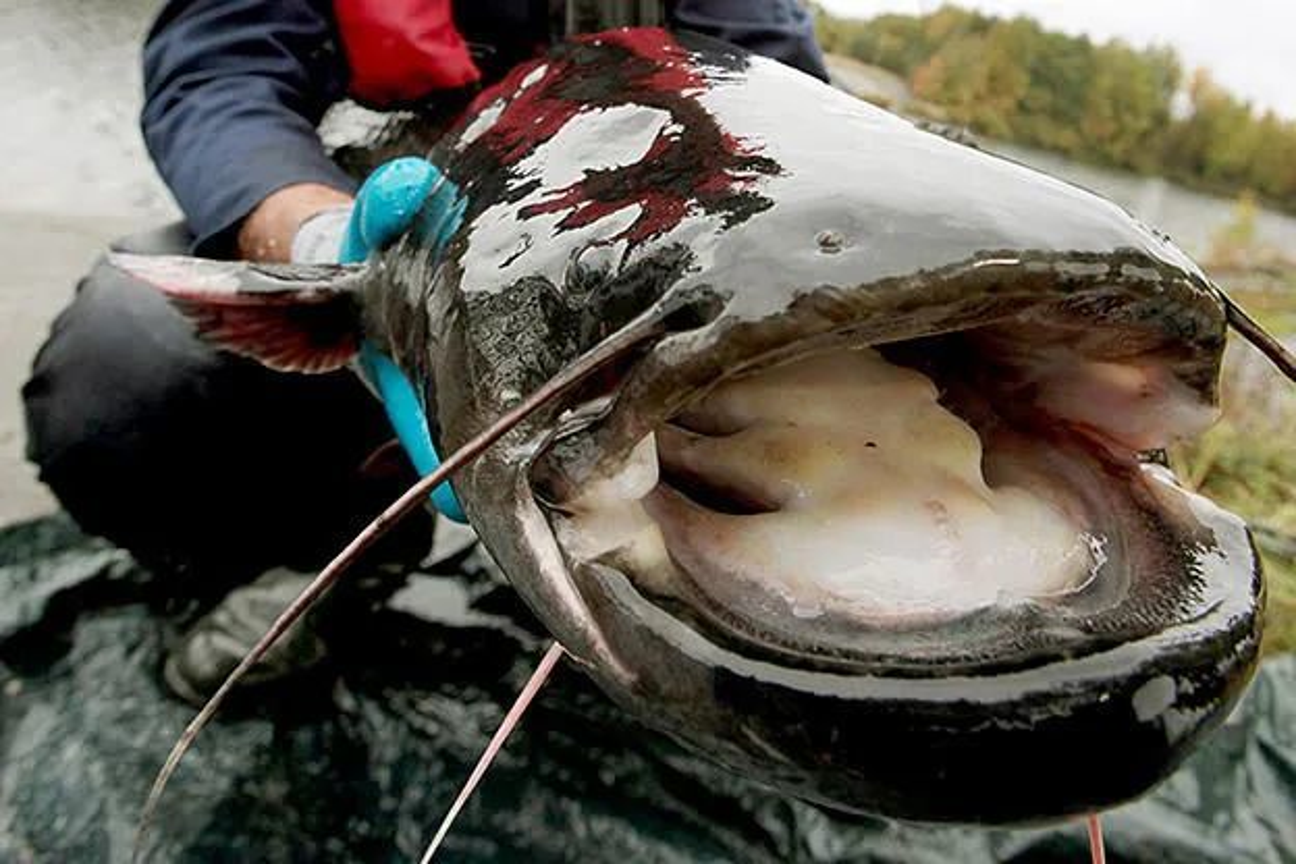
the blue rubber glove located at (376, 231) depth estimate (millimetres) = 919
